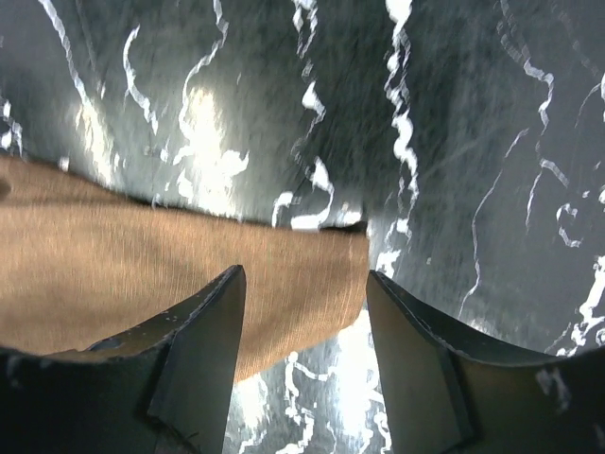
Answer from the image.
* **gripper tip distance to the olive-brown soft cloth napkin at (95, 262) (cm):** 11.2
